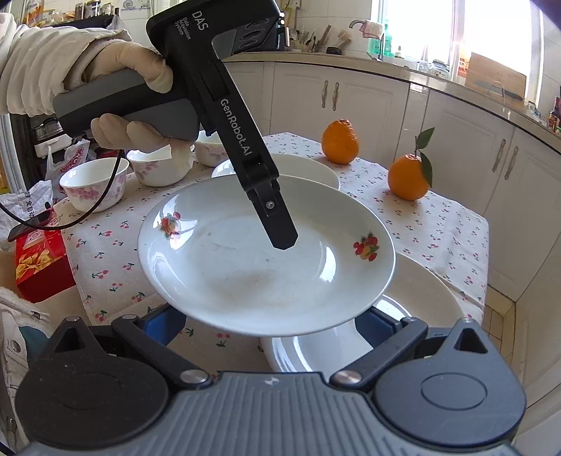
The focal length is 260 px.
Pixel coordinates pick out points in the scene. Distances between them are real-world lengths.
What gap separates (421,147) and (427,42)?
4.223 feet

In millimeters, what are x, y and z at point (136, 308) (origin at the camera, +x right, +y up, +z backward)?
(-118, -59, -202)

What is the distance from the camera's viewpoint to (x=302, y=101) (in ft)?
4.022

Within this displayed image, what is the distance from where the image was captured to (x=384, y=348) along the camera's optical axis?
0.225 ft

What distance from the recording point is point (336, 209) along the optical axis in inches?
7.62

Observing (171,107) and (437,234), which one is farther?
(437,234)

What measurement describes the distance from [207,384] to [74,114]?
0.212 metres

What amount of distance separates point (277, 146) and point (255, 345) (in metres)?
0.493

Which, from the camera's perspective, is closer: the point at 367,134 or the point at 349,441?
the point at 349,441

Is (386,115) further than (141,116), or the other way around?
(386,115)

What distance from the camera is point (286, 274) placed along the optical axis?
161 millimetres

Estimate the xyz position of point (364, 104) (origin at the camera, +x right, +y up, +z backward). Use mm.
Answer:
(421, 614, -1012)

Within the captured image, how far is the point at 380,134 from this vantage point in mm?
1028

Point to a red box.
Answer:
(39, 260)

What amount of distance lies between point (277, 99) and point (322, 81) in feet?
1.038

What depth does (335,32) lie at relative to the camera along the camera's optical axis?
1.279m

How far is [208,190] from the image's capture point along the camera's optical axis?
0.195m

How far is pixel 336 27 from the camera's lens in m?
1.257
